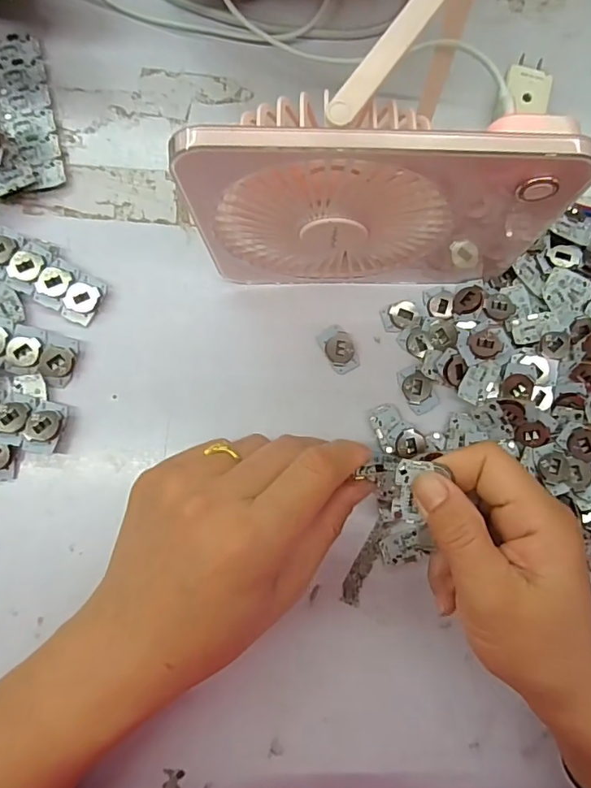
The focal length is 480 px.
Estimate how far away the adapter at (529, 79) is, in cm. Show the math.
Opposite edges: (523, 53), (523, 113)
Real span ≈ 4.2 cm
Span in pixels = 113 - 53 = 60 px
Depth = focal length * real span / span in pixels = 480 * 4.2 / 60 = 33.6 cm
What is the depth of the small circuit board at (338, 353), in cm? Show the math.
Opposite edges: (328, 327), (351, 371)
Real span ≈ 3.2 cm
Span in pixels = sqrt((351 - 328)^2 + (371 - 327)^2) = 50 px
Depth = focal length * real span / span in pixels = 480 * 3.2 / 50 = 30.7 cm
